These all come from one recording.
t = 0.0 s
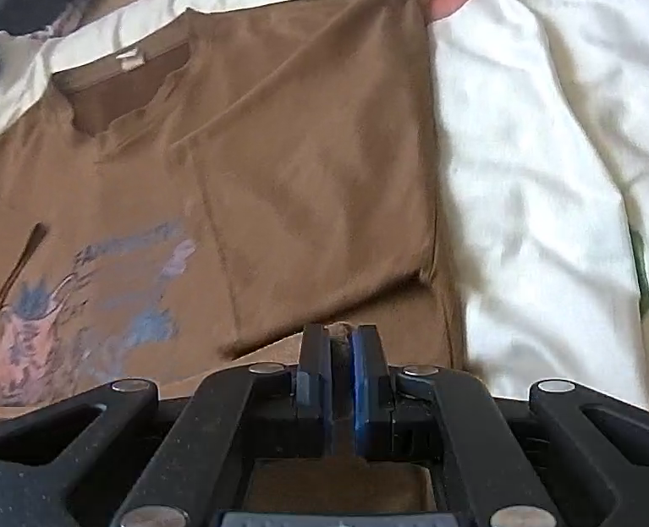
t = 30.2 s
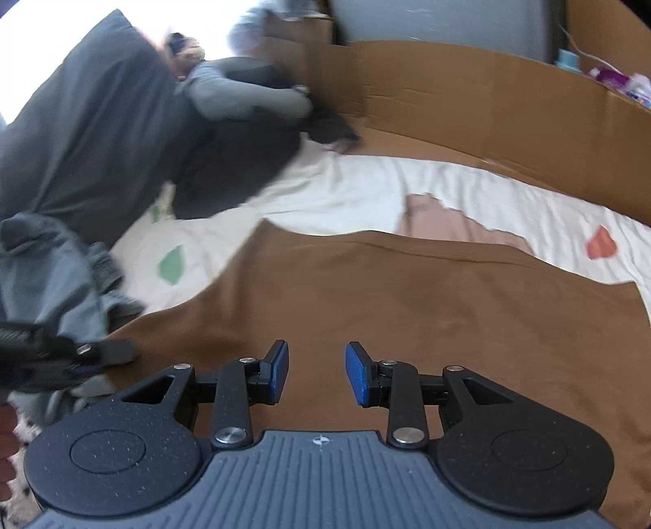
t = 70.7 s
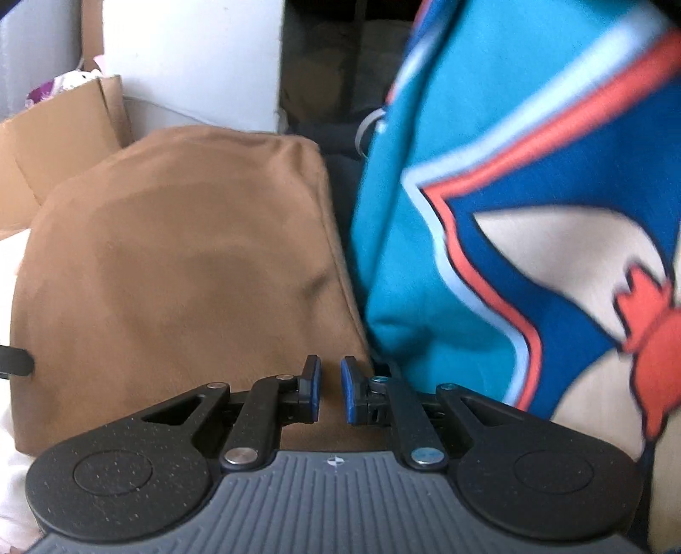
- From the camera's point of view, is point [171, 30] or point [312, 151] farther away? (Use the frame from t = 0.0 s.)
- Point [171, 30]
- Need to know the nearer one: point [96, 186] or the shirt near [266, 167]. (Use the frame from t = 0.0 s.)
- The shirt near [266, 167]
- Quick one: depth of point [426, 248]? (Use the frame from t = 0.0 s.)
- 0.303 m
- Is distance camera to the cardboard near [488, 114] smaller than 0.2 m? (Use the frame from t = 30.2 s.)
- No
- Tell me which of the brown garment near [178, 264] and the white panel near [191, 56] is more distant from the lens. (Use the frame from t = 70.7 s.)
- The white panel
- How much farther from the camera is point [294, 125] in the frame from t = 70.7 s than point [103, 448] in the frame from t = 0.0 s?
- 0.314 m
